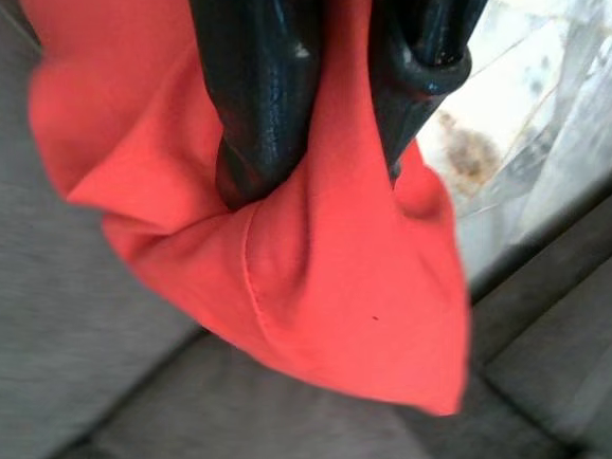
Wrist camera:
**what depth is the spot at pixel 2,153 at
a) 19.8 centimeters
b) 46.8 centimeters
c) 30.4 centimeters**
a)

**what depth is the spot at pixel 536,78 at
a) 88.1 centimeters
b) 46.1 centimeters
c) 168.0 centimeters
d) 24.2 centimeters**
a)

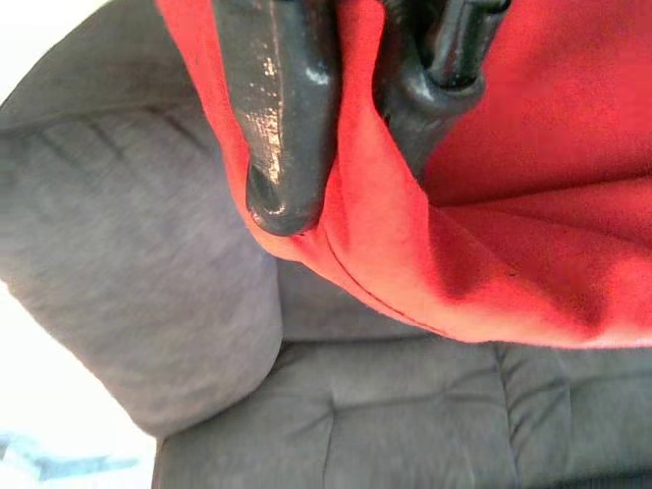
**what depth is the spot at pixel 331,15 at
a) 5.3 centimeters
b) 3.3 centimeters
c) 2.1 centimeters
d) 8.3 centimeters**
a)

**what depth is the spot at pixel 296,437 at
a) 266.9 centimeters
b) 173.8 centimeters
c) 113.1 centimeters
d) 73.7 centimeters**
d)

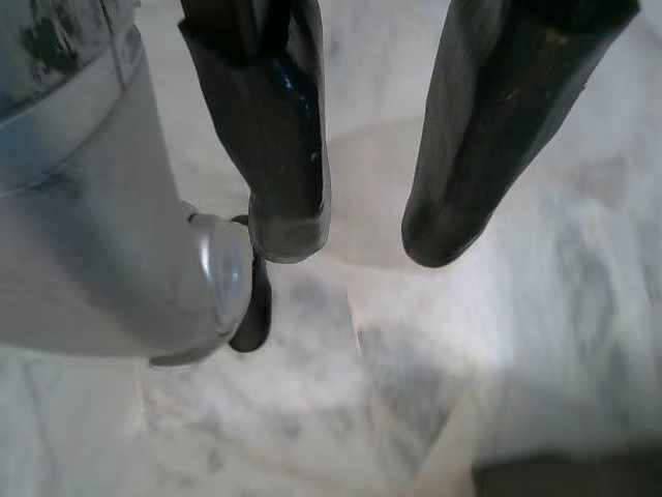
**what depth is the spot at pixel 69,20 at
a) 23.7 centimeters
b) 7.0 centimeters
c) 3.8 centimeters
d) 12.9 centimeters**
d)

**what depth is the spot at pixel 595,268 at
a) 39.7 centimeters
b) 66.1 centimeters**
b)

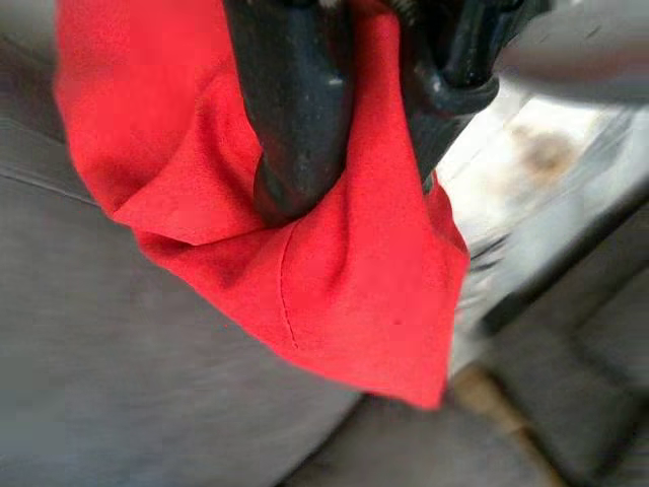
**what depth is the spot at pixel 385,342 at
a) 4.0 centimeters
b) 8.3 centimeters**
b)

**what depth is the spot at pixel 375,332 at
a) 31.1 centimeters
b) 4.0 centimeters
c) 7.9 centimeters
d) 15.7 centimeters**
c)

